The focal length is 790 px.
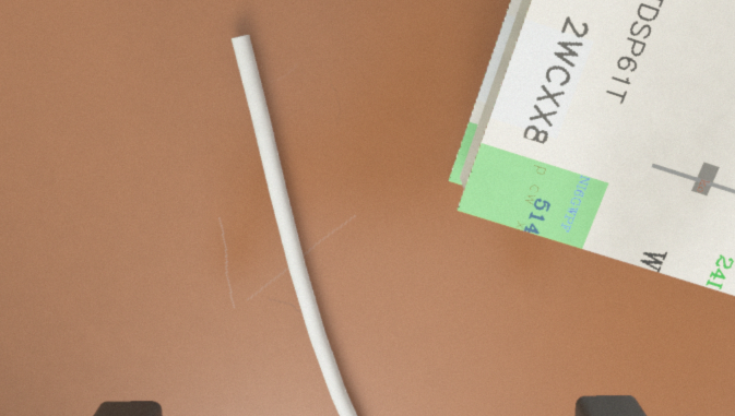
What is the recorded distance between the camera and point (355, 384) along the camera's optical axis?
0.625 feet

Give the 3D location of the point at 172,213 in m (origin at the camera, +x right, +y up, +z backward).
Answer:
(-0.044, -0.001, -0.180)

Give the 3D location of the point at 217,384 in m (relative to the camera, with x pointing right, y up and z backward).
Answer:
(-0.036, -0.043, -0.192)

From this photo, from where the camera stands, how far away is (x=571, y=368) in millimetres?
188

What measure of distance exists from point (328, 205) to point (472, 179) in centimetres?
4.0

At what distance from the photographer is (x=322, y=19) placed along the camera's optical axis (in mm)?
168

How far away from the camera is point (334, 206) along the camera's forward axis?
0.18 m

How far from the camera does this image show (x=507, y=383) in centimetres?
18.9

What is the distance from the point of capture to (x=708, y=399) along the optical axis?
18.9 cm

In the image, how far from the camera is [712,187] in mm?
150

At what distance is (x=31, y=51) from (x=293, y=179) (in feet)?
0.20

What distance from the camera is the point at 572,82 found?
145 mm

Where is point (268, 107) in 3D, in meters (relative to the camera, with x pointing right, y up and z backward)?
(-0.022, 0.022, -0.173)

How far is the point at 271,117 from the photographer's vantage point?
0.17 m

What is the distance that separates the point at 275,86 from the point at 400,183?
0.113 feet

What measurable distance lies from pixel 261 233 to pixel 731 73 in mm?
103
